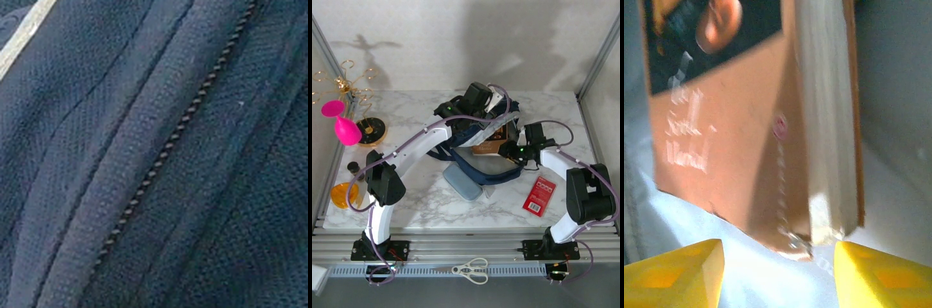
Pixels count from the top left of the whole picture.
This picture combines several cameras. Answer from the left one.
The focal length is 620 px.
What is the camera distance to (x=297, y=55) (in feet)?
0.343

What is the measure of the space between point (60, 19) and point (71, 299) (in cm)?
5.1

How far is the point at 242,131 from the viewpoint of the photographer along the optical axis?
9.6 cm

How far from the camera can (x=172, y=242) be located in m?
0.090

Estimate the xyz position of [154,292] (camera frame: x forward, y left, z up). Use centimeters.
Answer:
(9.1, 0.0, -2.0)

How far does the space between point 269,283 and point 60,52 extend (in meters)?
0.049

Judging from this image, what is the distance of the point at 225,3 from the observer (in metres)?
0.092

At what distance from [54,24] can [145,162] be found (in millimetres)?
36

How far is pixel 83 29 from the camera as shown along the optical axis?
105 mm

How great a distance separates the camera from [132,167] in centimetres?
8.2

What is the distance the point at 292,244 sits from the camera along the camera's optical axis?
0.315ft

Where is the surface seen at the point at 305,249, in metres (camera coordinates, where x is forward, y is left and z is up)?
(0.095, -0.021, -0.014)

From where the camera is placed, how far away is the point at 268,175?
0.328ft

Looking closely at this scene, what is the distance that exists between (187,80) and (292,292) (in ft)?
0.110

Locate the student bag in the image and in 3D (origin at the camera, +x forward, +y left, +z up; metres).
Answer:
(145, 147), at (0.083, 0.001, 0.001)
